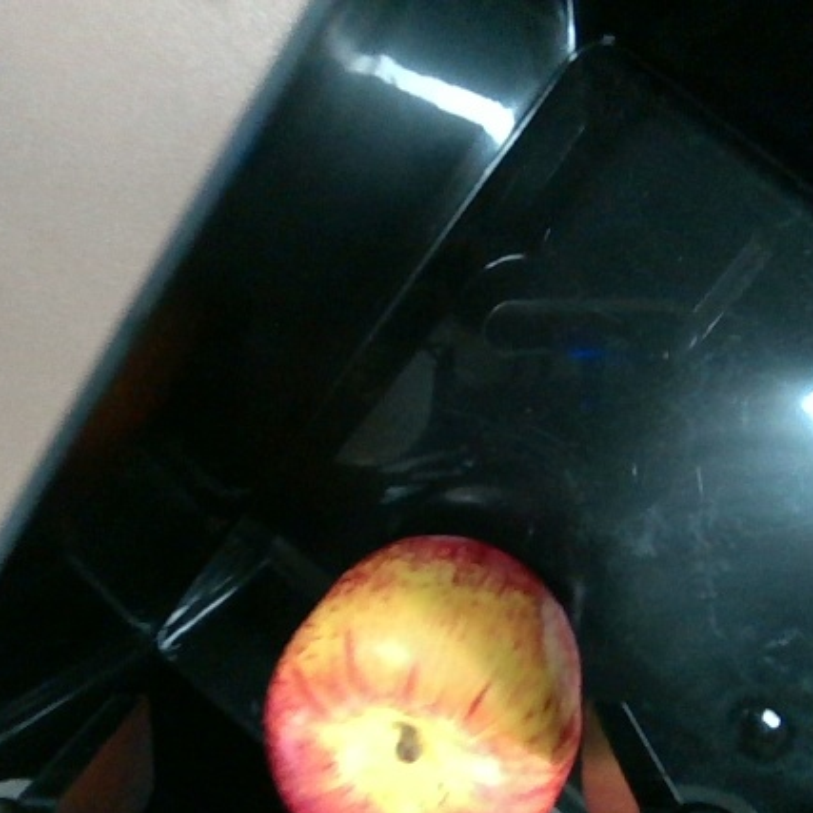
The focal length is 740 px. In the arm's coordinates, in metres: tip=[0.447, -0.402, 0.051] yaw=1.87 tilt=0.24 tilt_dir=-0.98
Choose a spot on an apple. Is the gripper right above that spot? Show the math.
Apple: pixel (421, 713)
Where the gripper would land: (367, 744)
Offset right in the picture ≈ 0.017 m
Offset up in the picture ≈ 0.018 m
Picture right, in the arm's axes = (cos(yaw), sin(yaw)) = (cos(1.87), sin(1.87)) = (-0.295, 0.956)
Picture up, in the arm's axes = (-sin(yaw), cos(yaw)) = (-0.956, -0.295)
Move = offset right × picture right + offset up × picture up = 0.017 × (-0.295, 0.956) + 0.018 × (-0.956, -0.295) = (-0.022, 0.011) m
New position = tip + move = (0.447, -0.402) + (-0.022, 0.011) = (0.425, -0.391) m
Length of the move = √((-0.022)² + 0.011²) = 0.025 m
Lined up (within 0.02 m)? 0.025 ≥ 0.02, so no
